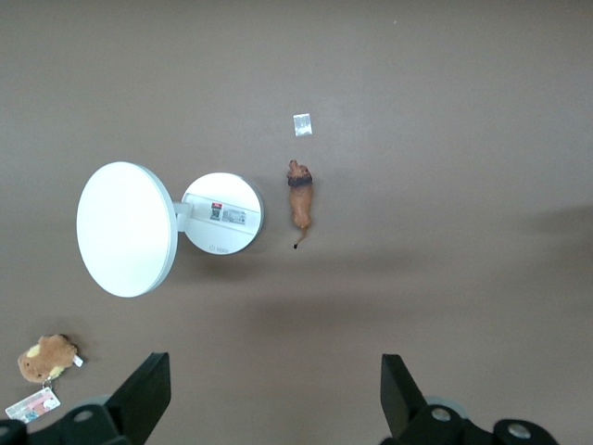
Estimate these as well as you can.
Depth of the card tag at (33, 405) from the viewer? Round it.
About 58 centimetres.
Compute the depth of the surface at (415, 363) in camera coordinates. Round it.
About 56 centimetres.
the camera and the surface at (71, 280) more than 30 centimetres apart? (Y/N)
Y.
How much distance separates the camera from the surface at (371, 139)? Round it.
About 53 centimetres.
